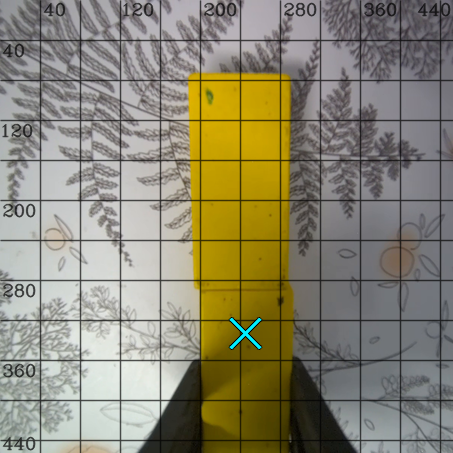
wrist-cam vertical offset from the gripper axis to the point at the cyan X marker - up: 2 cm
